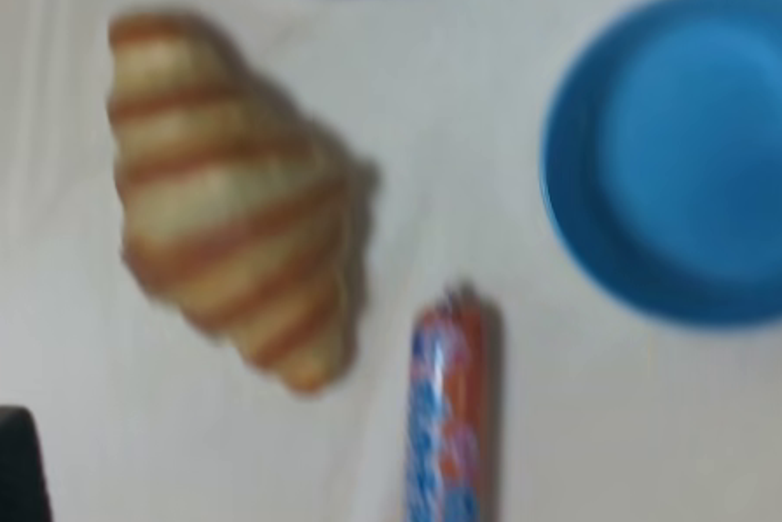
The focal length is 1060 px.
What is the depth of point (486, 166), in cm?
39.2
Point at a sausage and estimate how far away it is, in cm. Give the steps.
Pixel: (445, 461)
Edges: (407, 459), (484, 461)
Size in the image = √((484 − 407)² + (461 − 459)²) = 77 px
Physical size ≈ 2.7 cm
Distance from the camera = focal length × physical size ÷ size in the image = 1060 × 2.7 ÷ 77 = 37.2 cm
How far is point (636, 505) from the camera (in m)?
0.397
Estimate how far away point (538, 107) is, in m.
0.389
